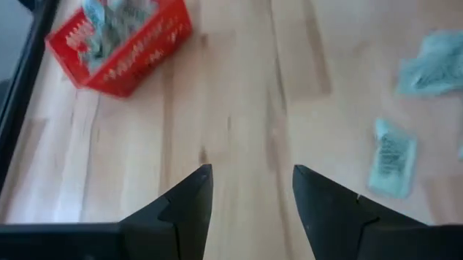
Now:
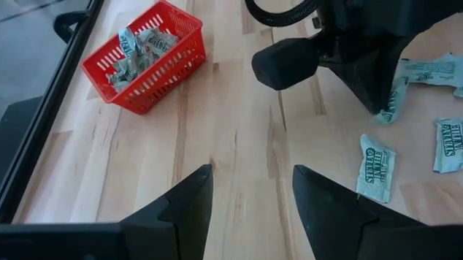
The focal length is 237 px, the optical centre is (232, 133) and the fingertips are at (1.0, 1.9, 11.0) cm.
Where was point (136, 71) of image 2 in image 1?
[110, 48]
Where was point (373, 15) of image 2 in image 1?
out of view
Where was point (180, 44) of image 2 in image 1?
[159, 12]
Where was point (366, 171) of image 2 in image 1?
[381, 162]
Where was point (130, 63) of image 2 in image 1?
[102, 38]
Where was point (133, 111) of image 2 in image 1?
[111, 94]
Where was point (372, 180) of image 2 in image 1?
[389, 172]
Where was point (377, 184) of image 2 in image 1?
[394, 177]
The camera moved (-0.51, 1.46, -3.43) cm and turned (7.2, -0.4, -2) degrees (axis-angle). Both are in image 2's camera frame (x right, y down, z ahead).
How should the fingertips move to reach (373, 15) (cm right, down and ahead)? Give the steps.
Same point in image 1: out of view, so can't triangulate
Depth ≈ 16.4 cm
Right of the camera ≈ 9.9 cm
Down from the camera ≈ -8.3 cm
Offset = (right, down, depth) − fingertips = (9.9, -8.3, 16.4) − (1.0, 1.9, 11.0) = (8.9, -10.2, 5.4) cm
Would closing now pinch that exact spot? no
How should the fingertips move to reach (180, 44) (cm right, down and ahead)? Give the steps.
Same point in image 1: (159, 12)
Lens distortion: small
Without the rotation = (159, 12) rotated by (-7.2, 0.4, 2) degrees = (168, 45)
Parallax in x = 168 − 180 = -12 px
Pixels from centre = 168 − 232 = -64 px
Depth = (focal length × move right − pixels from centre × move ahead) / parallax = (237 × (-0.51) − (-64) × (-3.43)) / (-12) = (-120.87 − 219.52) / (-12) = -340.39 / (-12) = 28.4 cm
Right of the camera ≈ -6.3 cm
Down from the camera ≈ -10.8 cm
Offset = (right, down, depth) − fingertips = (-6.3, -10.8, 28.4) − (1.0, 1.9, 11.0) = (-7.3, -12.7, 17.4) cm
Would closing now pinch that exact spot? no
